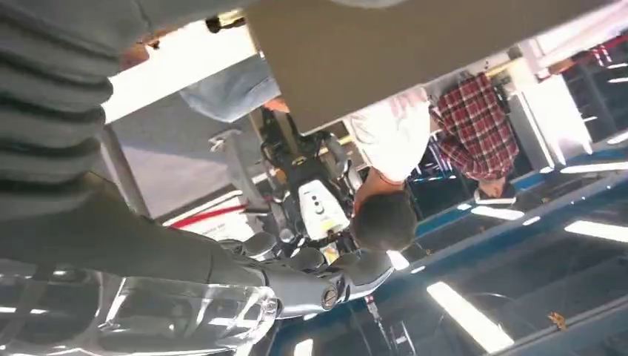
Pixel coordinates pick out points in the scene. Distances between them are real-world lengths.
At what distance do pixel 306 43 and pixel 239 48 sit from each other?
10.25 inches

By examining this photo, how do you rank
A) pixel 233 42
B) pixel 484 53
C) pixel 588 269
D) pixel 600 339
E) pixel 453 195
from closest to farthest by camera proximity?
pixel 484 53, pixel 233 42, pixel 600 339, pixel 588 269, pixel 453 195

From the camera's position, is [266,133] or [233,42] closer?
[233,42]

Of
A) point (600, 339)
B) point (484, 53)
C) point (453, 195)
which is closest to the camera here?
point (484, 53)

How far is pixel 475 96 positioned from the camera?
2.000 metres

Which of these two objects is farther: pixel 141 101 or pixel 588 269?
pixel 588 269

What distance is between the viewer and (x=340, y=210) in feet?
6.757

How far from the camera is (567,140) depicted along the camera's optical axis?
475.4cm

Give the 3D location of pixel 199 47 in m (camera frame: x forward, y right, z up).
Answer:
(0.514, -0.186, 0.214)

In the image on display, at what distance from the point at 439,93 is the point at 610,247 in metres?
2.454

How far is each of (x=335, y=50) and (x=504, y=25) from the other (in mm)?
172

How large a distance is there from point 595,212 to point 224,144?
4277mm

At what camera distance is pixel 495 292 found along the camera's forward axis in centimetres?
319.6

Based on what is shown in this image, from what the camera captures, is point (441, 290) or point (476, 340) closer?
point (476, 340)

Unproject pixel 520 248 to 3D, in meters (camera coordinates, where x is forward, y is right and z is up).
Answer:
(3.607, 2.344, -0.777)

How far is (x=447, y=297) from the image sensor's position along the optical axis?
3189mm

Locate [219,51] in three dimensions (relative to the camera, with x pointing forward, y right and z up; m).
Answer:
(0.548, -0.163, 0.221)

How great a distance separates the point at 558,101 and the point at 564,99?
8.0 centimetres

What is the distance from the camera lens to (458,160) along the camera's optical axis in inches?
80.80

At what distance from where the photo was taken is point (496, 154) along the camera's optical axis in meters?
1.998

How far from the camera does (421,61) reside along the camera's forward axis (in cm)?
32.0

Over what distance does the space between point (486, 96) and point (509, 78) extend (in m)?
0.884

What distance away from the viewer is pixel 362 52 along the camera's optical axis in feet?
1.104
